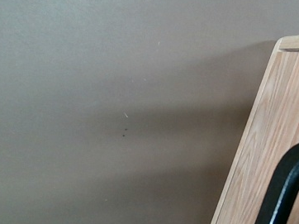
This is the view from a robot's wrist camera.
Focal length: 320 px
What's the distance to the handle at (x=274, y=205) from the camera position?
12.0 cm

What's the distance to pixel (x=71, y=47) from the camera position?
35.2 cm

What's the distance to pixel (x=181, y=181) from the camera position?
39.1 cm

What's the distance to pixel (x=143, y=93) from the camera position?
36.6 cm

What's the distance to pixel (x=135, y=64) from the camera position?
36.0 cm

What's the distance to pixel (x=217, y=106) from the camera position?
37.5 cm

